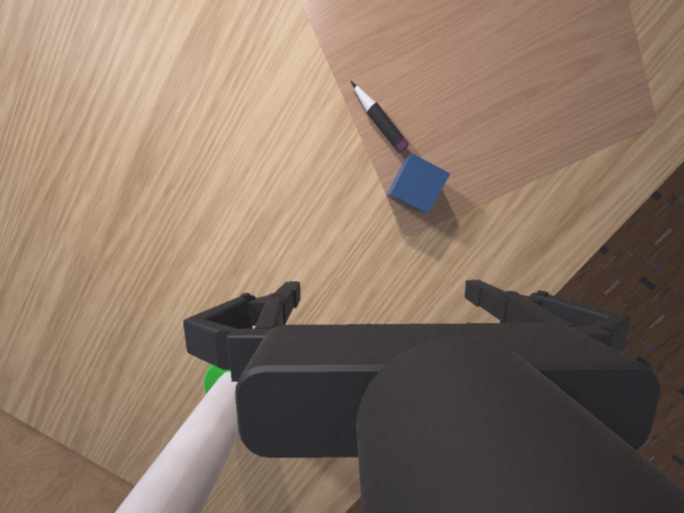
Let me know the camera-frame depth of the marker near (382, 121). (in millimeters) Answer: 252 mm.
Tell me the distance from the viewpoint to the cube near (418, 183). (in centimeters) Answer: It's roughly 23.7 cm from the lens.
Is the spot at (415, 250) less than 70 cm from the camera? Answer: Yes.
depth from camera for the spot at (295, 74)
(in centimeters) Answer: It's about 26.1 cm away.
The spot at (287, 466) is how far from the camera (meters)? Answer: 0.366 m.
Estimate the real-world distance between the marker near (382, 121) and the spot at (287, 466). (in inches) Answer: Straight line: 18.5 in.
